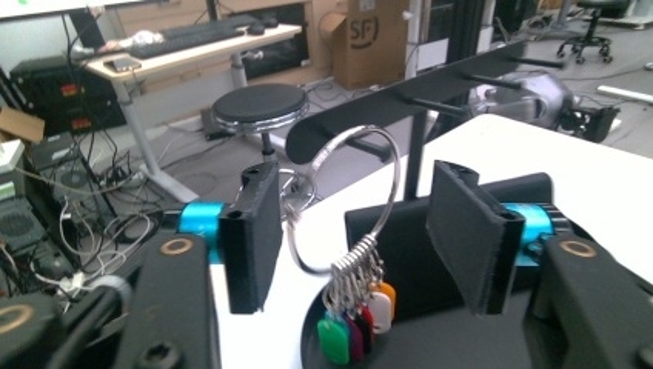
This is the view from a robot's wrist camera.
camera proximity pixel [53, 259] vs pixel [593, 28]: Pixel [53, 259]
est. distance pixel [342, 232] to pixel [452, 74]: 226 mm
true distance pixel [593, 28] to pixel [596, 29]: 963 mm
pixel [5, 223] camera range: 1041 mm
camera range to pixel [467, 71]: 244 mm
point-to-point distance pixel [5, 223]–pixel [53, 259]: 191 mm
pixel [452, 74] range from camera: 235 mm
